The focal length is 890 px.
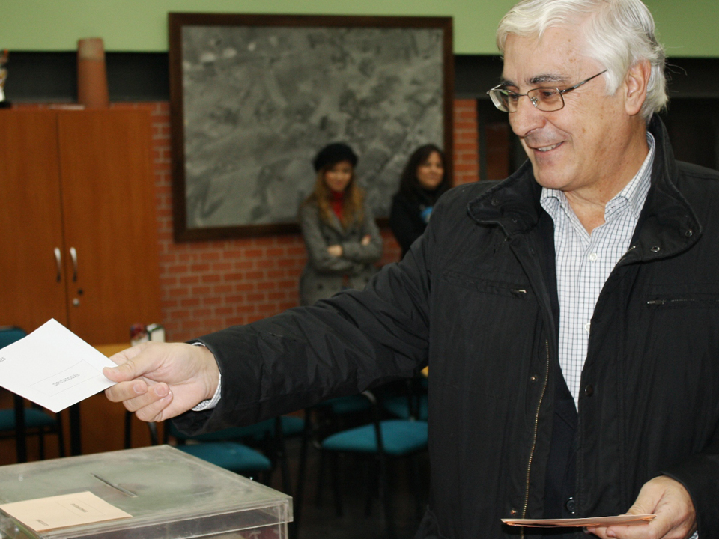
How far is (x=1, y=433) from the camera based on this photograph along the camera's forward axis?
5199 millimetres

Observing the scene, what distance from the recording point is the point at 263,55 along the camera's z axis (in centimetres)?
576

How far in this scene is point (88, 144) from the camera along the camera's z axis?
5133 millimetres

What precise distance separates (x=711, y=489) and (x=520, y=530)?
1.10 ft

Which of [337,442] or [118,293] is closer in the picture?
[337,442]

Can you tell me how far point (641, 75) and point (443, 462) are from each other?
2.70 ft

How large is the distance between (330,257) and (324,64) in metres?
1.39

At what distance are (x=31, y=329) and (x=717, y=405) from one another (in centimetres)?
440

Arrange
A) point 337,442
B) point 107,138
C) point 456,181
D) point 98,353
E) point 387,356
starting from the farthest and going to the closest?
point 456,181
point 107,138
point 337,442
point 387,356
point 98,353

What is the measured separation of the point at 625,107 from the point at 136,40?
14.6ft

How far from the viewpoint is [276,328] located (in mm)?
1671

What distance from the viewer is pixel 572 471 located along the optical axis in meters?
1.56

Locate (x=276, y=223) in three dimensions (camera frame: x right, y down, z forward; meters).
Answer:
(-0.55, -0.31, 5.92)

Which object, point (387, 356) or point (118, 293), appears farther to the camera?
point (118, 293)

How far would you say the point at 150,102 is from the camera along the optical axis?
5.65 meters

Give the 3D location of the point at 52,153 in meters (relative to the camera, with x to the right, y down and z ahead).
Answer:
(-1.74, -0.66, 5.07)

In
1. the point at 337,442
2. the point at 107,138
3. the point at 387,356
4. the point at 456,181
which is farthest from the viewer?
the point at 456,181

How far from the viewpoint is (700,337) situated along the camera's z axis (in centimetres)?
152

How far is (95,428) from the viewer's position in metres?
5.05

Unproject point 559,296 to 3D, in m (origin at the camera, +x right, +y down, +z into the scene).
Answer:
(0.37, 0.05, 1.64)

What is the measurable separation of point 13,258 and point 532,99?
13.4ft

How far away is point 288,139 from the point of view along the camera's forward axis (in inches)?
231
